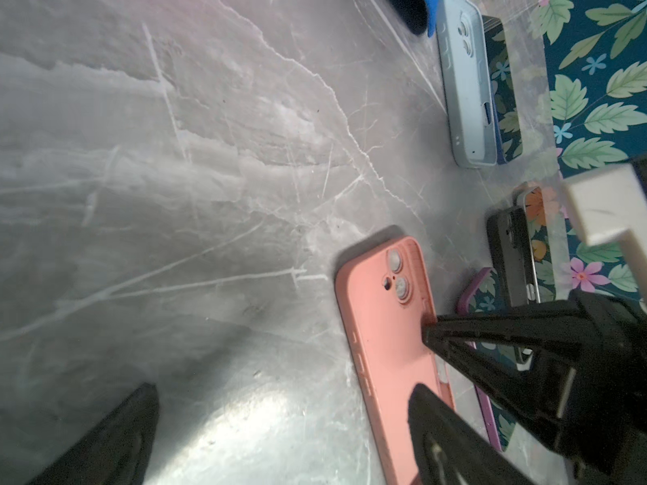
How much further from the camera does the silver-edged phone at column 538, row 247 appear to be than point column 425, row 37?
Approximately 142 millimeters
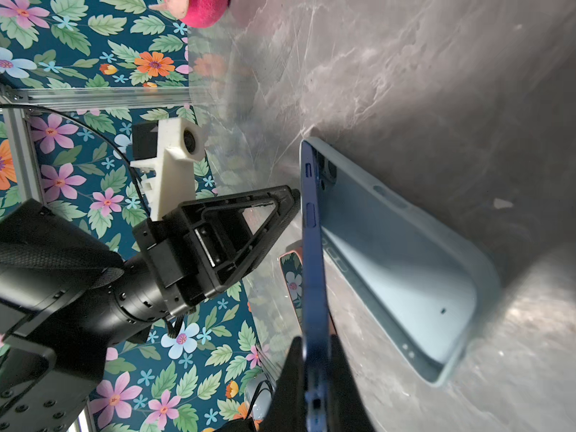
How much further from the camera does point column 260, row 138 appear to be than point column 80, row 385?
Approximately 92 millimeters
